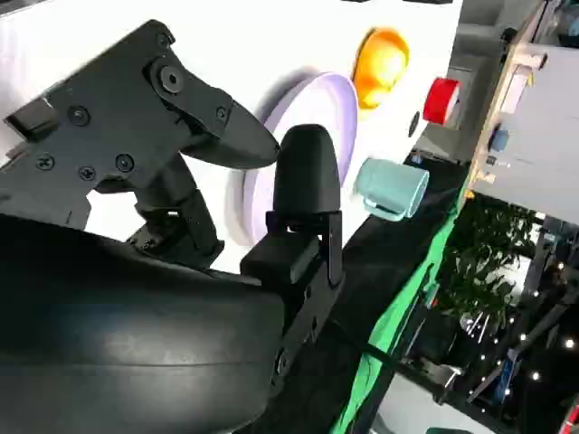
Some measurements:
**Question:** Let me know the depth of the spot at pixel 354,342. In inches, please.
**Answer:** The spot at pixel 354,342 sits about 33 in away.

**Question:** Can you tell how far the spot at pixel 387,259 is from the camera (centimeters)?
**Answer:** 99 cm or so.

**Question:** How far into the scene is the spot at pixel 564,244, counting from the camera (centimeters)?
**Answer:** 481 cm, roughly.

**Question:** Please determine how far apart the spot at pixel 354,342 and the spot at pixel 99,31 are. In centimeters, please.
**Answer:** Roughly 81 cm in a straight line.

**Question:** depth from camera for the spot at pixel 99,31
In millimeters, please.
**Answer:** Approximately 173 mm.

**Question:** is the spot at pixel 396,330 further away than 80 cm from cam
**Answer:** yes

